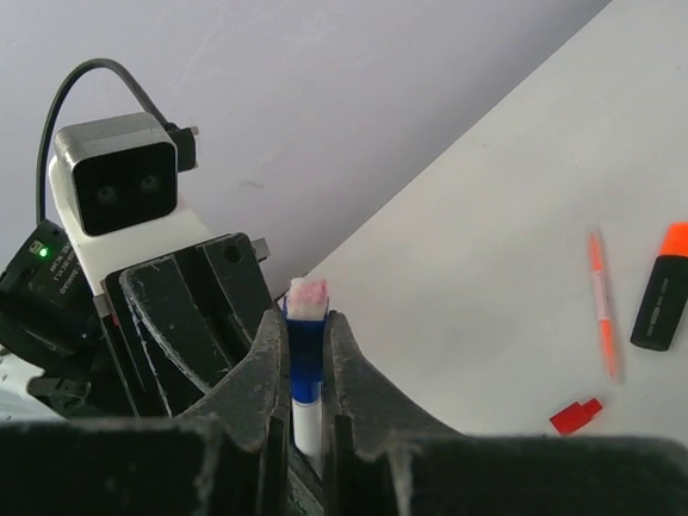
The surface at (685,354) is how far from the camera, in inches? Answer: Around 14.0 inches.
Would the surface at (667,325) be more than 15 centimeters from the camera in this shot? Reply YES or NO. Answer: YES
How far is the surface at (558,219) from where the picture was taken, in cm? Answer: 49.6 centimeters, roughly.
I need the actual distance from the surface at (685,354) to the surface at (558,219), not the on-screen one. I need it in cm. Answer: About 17.5 centimeters.
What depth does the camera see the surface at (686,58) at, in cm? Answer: 53.2 centimeters from the camera.
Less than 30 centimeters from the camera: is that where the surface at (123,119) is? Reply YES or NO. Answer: YES
